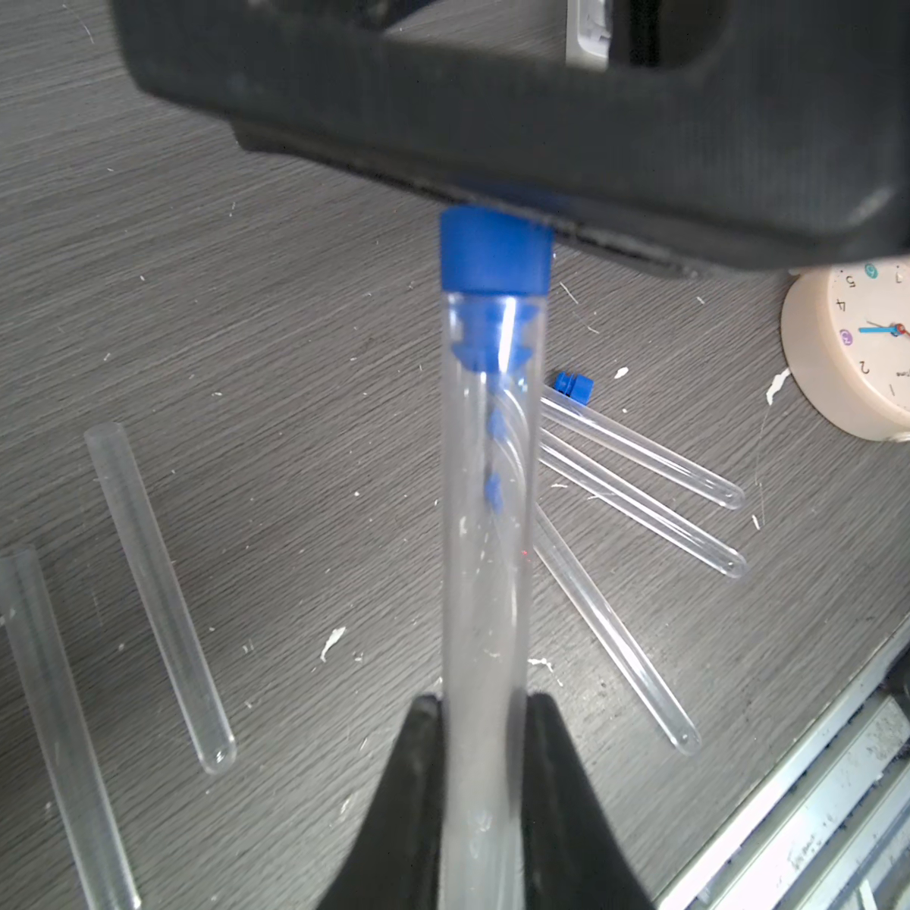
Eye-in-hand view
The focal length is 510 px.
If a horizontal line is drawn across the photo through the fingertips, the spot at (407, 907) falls below it.
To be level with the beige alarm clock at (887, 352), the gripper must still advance 24.5 centimeters.
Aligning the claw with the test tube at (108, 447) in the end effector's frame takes 16.6 centimeters to the left and 2.0 centimeters down.
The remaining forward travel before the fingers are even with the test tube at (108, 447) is 14.6 centimeters.
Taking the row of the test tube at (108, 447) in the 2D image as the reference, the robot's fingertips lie below it.
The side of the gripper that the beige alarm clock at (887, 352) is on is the right.
